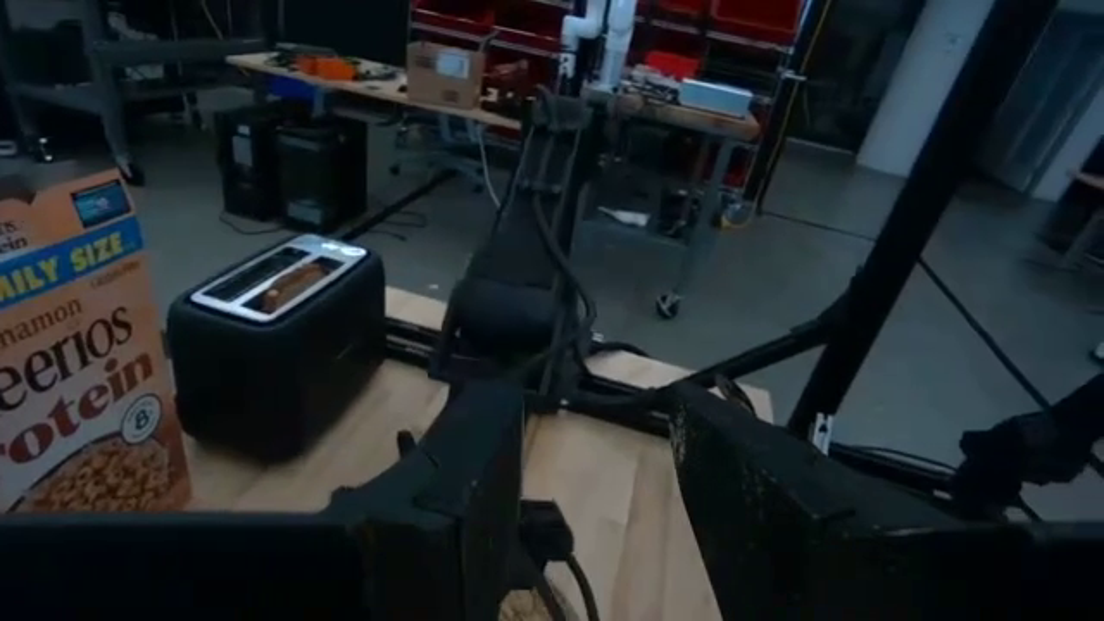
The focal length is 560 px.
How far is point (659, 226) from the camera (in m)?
3.047
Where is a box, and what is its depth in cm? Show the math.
Position in the image: (442, 68)
Edges: (408, 70), (481, 80)
Span in pixels = √((481 - 408)² + (80 - 70)²) = 74 px
Physical span ≈ 36.7 cm
Distance from the camera = focal length · physical span / span in pixels = 560 · 36.7 / 74 = 277.7 cm
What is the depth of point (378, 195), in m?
3.600
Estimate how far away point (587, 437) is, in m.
0.750
